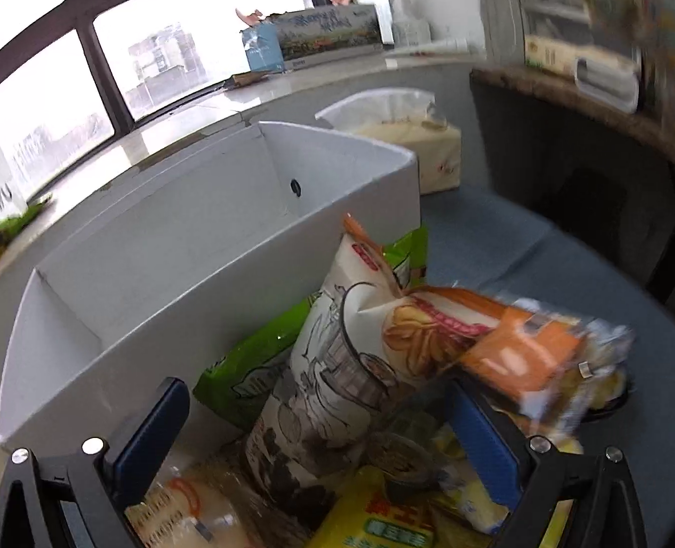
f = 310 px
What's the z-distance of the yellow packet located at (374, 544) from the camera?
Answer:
4.0 inches.
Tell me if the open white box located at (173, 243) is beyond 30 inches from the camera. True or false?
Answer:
False.
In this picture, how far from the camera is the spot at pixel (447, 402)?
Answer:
4.1 inches.
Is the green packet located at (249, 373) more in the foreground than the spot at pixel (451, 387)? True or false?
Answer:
False.
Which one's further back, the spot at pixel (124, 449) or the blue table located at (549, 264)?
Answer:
The blue table located at (549, 264).
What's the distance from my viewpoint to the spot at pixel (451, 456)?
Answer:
4.6 inches.
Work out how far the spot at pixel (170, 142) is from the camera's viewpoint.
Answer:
12.2 inches.
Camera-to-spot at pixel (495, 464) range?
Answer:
2.6 inches.
